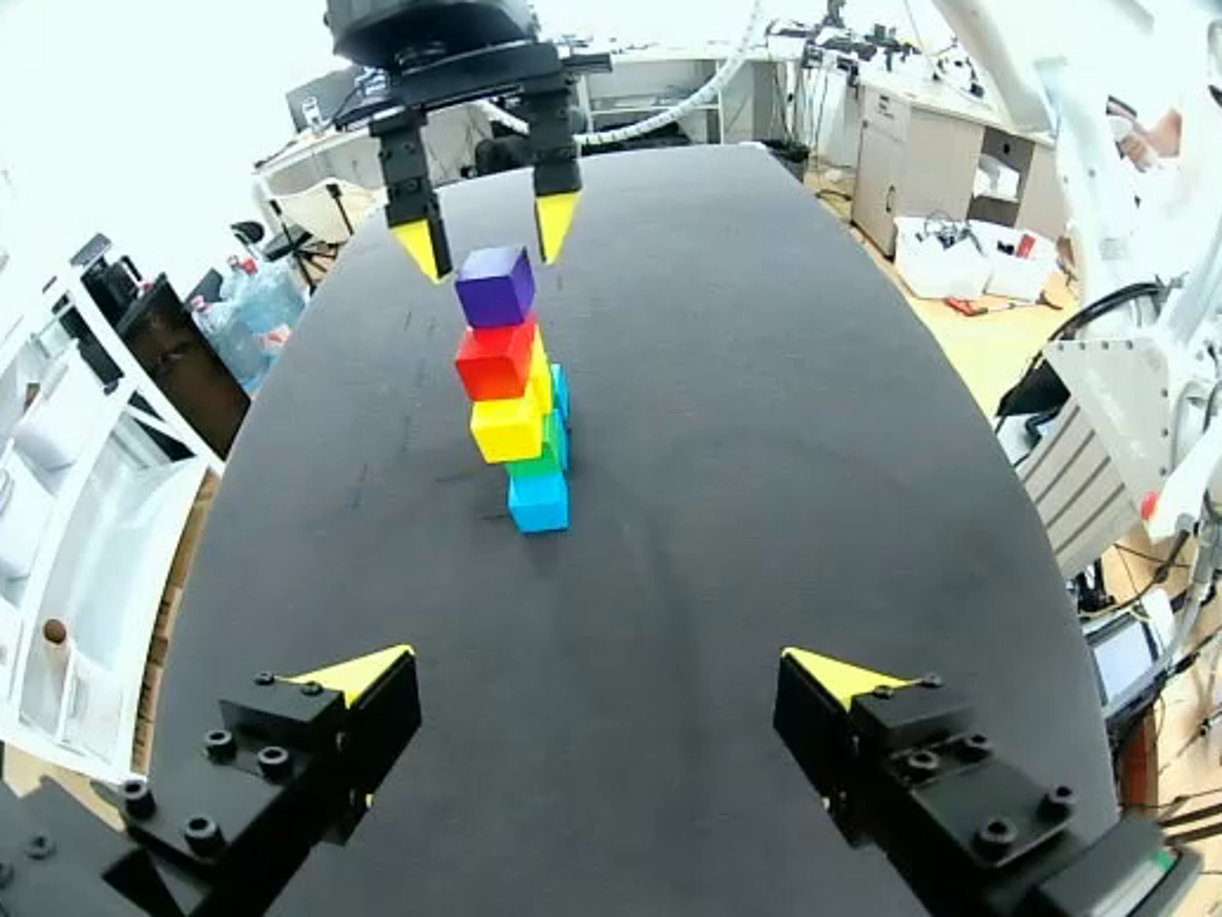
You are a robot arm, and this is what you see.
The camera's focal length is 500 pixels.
In camera coordinates, the gripped blue cube at (537, 497) has a depth of 28.8 cm.
In camera coordinates, the yellow cube at (507, 426) has a depth of 25.0 cm.
In camera coordinates, the purple cube at (495, 284) has a depth of 22.5 cm.
